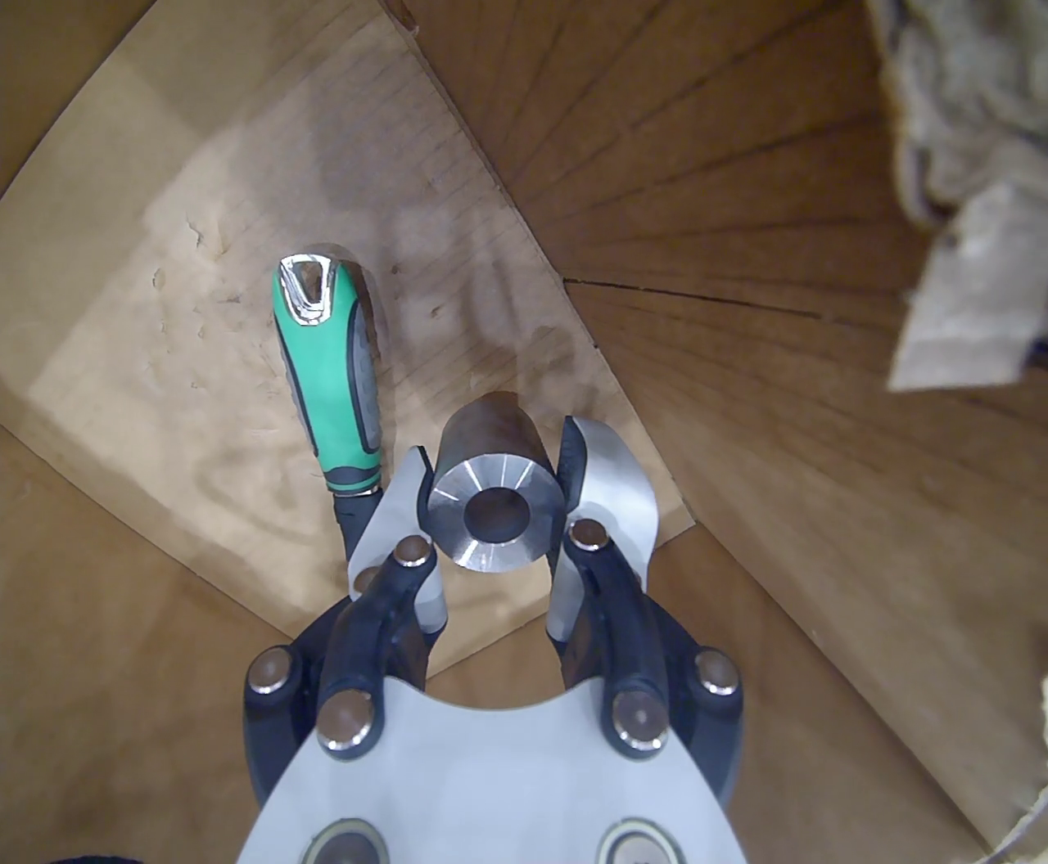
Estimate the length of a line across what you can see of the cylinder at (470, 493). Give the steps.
True size ≈ 3.2 cm
Edges: (428, 511), (549, 462)
Size in the image = √((549 - 428)² + (511 - 462)²) = 131 px
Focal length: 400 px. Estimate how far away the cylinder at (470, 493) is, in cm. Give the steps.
Distance from the camera = focal length × true size / size in the image = 400 × 3.2 / 131 = 9.8 cm
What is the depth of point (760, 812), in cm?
11.5
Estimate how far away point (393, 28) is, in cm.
11.5
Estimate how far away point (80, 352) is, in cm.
14.5
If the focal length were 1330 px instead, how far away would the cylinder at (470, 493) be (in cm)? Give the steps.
Distance from the camera = focal length × true size / size in the image = 1330 × 3.2 / 131 = 32.5 cm
